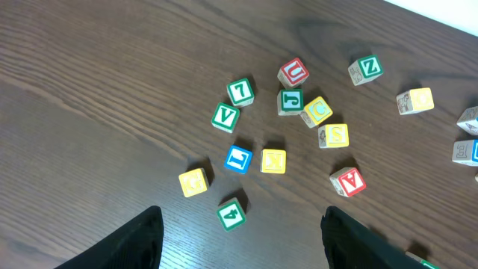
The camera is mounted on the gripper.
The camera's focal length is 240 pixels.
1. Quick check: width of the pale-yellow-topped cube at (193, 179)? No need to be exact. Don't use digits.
Thirty-three millimetres
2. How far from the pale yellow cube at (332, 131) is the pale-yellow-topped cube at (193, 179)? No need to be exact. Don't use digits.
One hundred ninety-four millimetres
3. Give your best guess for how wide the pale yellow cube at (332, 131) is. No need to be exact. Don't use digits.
Thirty-seven millimetres
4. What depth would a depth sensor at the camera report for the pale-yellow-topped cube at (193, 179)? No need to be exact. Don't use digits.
Three hundred twelve millimetres
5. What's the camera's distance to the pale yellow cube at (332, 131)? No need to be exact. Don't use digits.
Three hundred twenty-two millimetres
